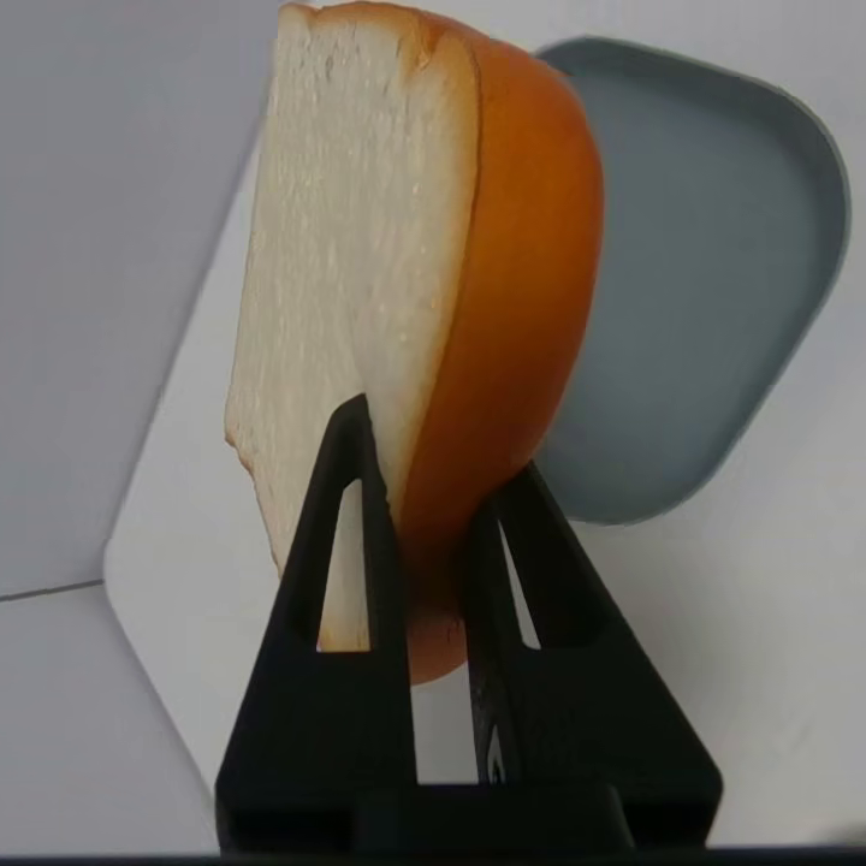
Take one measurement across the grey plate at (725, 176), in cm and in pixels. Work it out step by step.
Real size ≈ 12.7 cm
Edge pixels: (690, 493), (696, 63)
Size in pixels = √((696 - 690)² + (493 - 63)²) = 430 px
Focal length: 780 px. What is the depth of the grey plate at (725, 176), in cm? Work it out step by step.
Depth = focal length · real size / size in pixels = 780 · 12.7 / 430 = 23.0 cm
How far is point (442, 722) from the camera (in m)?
0.32
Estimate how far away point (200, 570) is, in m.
0.45
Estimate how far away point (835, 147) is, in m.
0.21
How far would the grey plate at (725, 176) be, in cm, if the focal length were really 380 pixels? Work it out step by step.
Depth = focal length · real size / size in pixels = 380 · 12.7 / 430 = 11.2 cm
